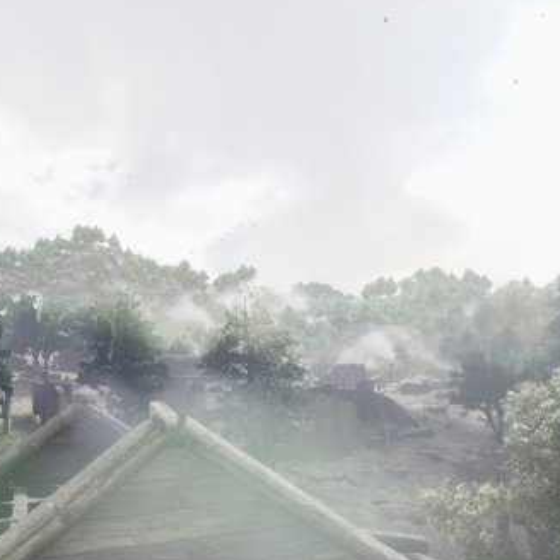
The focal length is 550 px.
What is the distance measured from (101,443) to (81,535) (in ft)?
46.4

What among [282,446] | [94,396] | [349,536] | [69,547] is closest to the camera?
[69,547]

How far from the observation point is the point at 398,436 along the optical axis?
2135 inches

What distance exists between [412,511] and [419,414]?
37801 millimetres

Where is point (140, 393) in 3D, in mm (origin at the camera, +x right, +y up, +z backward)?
(-8315, -6953, -30947)

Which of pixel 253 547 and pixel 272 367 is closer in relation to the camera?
pixel 253 547

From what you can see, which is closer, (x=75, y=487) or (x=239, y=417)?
(x=75, y=487)

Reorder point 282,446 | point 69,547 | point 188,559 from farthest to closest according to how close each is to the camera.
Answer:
point 282,446 > point 188,559 > point 69,547

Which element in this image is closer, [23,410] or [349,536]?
[349,536]

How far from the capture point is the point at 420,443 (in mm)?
53690

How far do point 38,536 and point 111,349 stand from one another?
25.4 m

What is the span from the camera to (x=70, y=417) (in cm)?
1372

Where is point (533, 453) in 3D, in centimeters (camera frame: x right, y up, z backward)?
(611, -444, -1406)

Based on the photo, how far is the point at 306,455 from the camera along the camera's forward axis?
47.7m

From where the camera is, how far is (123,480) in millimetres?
5538

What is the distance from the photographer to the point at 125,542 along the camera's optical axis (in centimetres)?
547

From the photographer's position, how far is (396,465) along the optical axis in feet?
155

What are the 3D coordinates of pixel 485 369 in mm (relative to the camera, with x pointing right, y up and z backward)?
(19576, -9514, -56438)

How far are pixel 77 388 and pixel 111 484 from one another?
246 feet

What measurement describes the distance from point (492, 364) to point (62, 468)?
4652 centimetres

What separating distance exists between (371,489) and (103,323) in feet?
71.9

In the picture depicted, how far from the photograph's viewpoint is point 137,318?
3212 cm

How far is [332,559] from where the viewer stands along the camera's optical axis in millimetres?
6534
